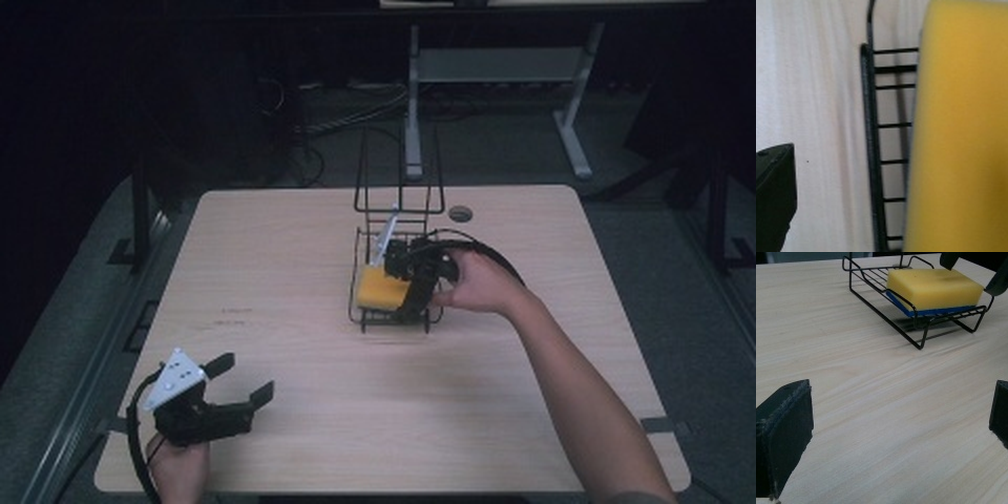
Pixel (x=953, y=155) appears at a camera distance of 11.4 centimeters.
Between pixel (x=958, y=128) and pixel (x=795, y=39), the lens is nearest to pixel (x=958, y=128).
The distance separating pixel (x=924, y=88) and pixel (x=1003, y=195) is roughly 4.9 centimeters.
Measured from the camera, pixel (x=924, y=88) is 11.8 centimeters away.
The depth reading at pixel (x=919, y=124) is 11.8 centimeters.
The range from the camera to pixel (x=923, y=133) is 11.7 centimeters.
